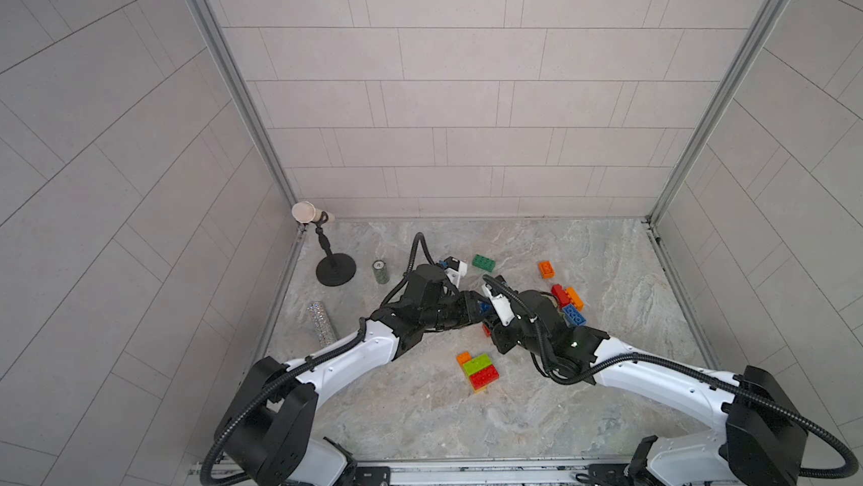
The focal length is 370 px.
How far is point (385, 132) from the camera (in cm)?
100.7
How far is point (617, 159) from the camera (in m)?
1.082
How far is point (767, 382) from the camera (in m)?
0.441
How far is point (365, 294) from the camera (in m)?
1.029
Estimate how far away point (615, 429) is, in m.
0.812
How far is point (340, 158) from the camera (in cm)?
106.7
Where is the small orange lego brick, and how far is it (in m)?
(547, 272), 1.064 m
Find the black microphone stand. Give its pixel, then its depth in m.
(336, 269), 1.066 m
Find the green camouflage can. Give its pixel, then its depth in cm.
(380, 266), 100.7 cm
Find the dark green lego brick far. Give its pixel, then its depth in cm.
(483, 262), 108.7 cm
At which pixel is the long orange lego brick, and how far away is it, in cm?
(575, 297), 100.4 cm
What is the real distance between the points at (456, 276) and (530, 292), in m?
0.184
